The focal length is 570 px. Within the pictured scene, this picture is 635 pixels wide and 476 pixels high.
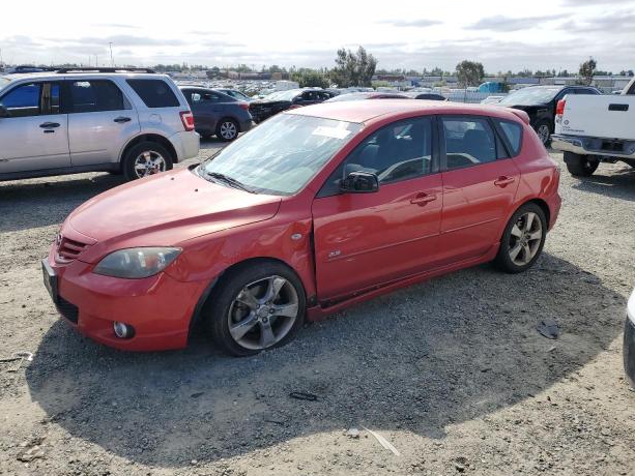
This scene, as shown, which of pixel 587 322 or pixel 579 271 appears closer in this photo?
pixel 587 322

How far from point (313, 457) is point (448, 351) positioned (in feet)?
4.83

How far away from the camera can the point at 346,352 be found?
3945mm

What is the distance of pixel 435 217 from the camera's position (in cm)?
448

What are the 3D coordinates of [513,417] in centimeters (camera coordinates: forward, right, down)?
(327, 113, 104)

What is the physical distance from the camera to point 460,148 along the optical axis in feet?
15.6

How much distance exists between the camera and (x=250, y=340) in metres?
3.83

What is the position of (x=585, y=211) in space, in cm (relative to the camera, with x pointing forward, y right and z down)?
(796, 376, -37)

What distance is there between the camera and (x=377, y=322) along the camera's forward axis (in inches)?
173

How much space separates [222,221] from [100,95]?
19.3ft

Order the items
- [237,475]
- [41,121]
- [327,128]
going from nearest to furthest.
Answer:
[237,475] < [327,128] < [41,121]

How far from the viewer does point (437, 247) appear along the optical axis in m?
4.59

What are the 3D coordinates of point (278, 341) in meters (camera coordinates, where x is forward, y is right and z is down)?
(3.89, -0.27, 0.72)

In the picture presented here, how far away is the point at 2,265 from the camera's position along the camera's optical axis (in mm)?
5496

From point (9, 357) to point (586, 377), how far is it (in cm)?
385

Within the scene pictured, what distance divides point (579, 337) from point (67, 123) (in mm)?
7172

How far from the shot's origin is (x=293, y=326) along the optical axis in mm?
3923

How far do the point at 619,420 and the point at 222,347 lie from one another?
95.8 inches

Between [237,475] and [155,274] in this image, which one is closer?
[237,475]

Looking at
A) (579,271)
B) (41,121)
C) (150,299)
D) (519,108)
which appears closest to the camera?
(150,299)

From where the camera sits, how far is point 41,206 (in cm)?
788

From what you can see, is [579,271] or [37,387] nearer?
[37,387]

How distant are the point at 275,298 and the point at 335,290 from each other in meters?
0.49
